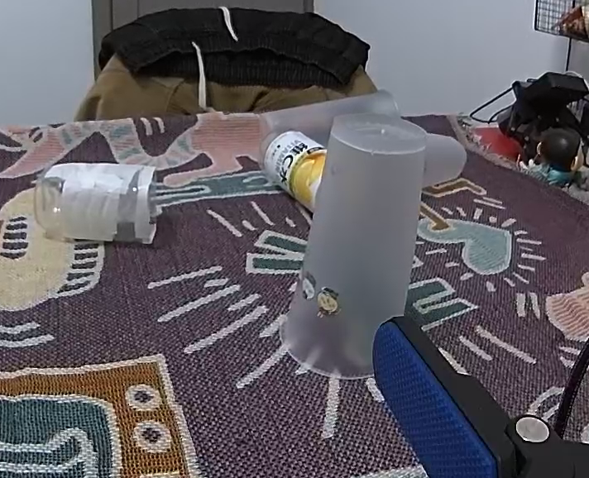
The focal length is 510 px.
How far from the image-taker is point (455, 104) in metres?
1.365

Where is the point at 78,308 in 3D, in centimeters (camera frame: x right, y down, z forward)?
(-15.4, 5.4, 34.5)

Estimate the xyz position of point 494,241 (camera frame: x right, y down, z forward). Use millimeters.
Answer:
(211, 8, 507)

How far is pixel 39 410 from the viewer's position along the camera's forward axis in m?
0.255

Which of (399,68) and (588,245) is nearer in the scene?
(588,245)

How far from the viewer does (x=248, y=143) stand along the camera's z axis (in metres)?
0.662

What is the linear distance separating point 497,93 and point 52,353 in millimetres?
1225

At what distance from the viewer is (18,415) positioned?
0.821 ft

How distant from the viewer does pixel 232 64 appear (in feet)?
2.898

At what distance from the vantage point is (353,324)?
309 mm

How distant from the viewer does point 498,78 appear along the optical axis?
1.196 metres

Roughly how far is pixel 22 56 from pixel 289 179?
4.984 feet

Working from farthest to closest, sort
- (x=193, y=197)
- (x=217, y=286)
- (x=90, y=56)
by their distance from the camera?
(x=90, y=56)
(x=193, y=197)
(x=217, y=286)

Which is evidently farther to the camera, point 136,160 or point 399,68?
point 399,68

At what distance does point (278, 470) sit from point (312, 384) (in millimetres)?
72

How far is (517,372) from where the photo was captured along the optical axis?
0.338 meters

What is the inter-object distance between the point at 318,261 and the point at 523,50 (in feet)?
3.500

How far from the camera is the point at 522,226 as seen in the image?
55.0 cm

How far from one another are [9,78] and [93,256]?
1549mm

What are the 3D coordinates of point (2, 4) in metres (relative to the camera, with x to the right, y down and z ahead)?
(-0.991, -0.818, 1.425)

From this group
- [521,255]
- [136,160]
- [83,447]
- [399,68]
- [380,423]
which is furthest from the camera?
[399,68]

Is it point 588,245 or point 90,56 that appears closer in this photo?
point 588,245

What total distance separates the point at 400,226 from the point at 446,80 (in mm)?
1228
